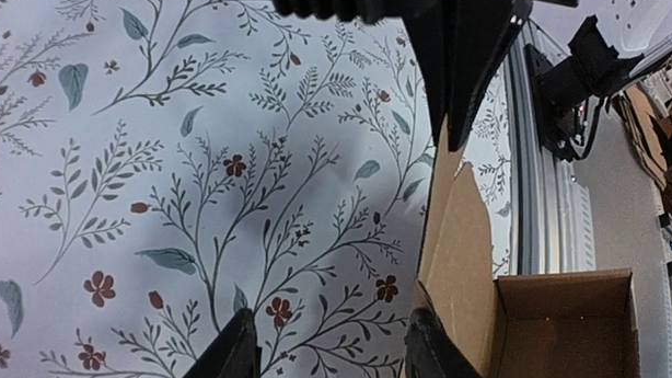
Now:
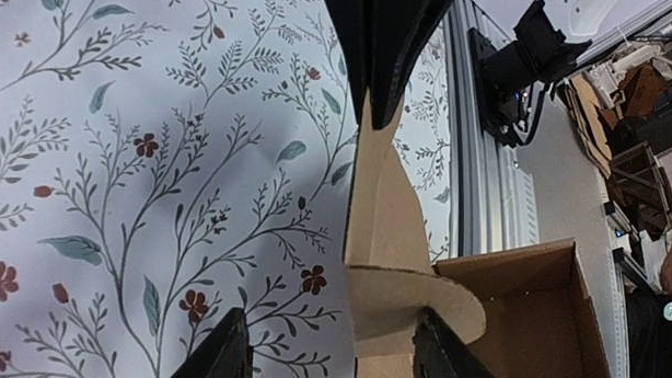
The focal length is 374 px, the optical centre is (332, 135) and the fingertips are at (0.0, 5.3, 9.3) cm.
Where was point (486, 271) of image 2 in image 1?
[544, 291]
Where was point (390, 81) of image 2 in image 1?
[466, 109]
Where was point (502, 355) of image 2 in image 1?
[550, 377]
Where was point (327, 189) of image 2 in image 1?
[399, 204]
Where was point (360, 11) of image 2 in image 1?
[441, 46]
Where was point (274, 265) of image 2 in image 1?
[352, 275]
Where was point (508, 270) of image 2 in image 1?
[565, 293]
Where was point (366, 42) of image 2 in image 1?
[445, 73]
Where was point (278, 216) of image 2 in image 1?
[356, 230]
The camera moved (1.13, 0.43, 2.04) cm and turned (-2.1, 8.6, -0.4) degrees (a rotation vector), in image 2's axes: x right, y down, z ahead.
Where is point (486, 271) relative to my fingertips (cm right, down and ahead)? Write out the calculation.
Same point in image 1: (544, 291)
Lens distortion: too large to triangulate
Depth: about 23.3 cm
Right of the camera: about 10.7 cm
Down from the camera: about 9.4 cm
From the fingertips = (right, down, depth) - fingertips = (10.7, 9.4, 23.3) - (0.0, 5.3, 9.3) = (10.7, 4.1, 14.0) cm
If I closed now, would that point be between the fingertips? no
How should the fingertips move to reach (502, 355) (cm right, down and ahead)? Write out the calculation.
Same point in image 1: (550, 377)
Lens distortion: too large to triangulate
Depth: about 20.5 cm
Right of the camera: about 11.6 cm
Down from the camera: about 14.9 cm
From the fingertips = (right, down, depth) - fingertips = (11.6, 14.9, 20.5) - (0.0, 5.3, 9.3) = (11.6, 9.6, 11.2) cm
If I closed now, would that point be between the fingertips? no
